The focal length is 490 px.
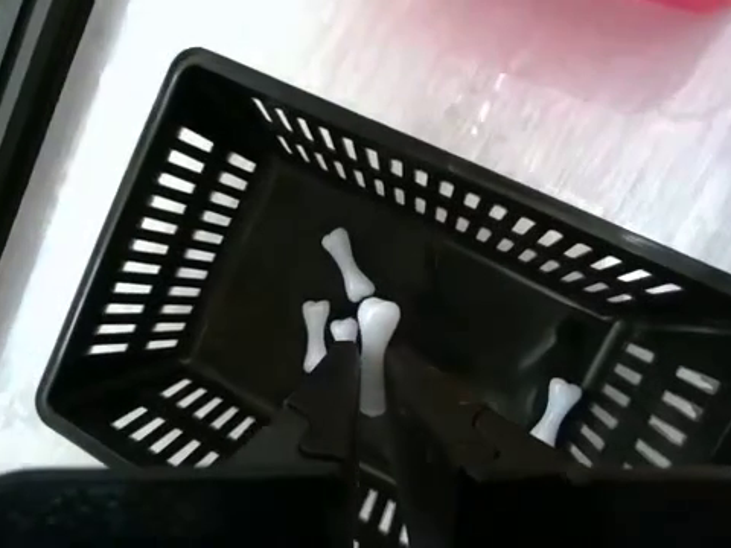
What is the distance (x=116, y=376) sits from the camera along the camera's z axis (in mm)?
148

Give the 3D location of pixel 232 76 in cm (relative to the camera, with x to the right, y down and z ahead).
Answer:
(-3.3, -4.9, 12.1)

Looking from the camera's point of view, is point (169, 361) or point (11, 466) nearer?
point (169, 361)

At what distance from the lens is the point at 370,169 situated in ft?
0.453

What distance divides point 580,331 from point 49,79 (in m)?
0.216

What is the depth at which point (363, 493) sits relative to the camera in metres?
0.159

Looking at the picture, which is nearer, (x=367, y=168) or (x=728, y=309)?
(x=728, y=309)

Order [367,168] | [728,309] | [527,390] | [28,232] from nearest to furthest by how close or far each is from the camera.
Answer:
[728,309]
[367,168]
[527,390]
[28,232]

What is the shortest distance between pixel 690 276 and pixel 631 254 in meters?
0.011

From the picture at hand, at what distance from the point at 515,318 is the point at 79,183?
0.570 feet

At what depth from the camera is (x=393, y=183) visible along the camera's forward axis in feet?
0.460

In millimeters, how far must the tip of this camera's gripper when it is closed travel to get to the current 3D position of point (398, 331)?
58

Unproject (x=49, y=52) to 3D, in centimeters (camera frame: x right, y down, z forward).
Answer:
(-12.3, -8.6, 18.2)

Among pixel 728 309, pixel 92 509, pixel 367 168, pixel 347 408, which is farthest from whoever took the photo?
pixel 367 168

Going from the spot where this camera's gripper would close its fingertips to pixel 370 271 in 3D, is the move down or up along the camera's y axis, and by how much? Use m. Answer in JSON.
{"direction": "up", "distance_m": 0.021}

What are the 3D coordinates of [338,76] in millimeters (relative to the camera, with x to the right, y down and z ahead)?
(-10, -69, 172)

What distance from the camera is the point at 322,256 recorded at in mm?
170

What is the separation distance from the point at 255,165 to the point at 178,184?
29 millimetres

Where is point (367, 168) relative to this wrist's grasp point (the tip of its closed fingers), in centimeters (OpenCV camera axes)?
(-0.1, -5.0, 2.8)

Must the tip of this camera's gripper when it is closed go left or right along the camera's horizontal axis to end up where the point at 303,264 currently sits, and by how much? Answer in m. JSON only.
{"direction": "left", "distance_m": 0.023}

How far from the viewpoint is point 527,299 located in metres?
0.161

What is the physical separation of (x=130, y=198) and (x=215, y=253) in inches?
1.74

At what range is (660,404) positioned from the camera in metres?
0.127

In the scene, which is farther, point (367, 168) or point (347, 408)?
point (367, 168)

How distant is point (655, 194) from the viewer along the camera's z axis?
15.6 cm

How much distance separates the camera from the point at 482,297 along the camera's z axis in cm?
16.3

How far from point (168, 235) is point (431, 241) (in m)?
0.084
